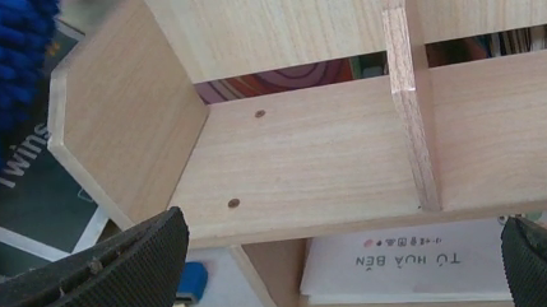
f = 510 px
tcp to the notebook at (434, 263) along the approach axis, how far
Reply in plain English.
11.4 cm in the pointing direction.
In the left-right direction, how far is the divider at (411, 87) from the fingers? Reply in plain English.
2.9 cm right or so.
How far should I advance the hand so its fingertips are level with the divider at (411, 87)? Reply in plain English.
About 9.5 cm, forward only.
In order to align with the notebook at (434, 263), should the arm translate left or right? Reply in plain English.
I'm going with right.
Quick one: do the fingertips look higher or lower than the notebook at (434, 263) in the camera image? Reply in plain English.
The fingertips are higher in the camera image.
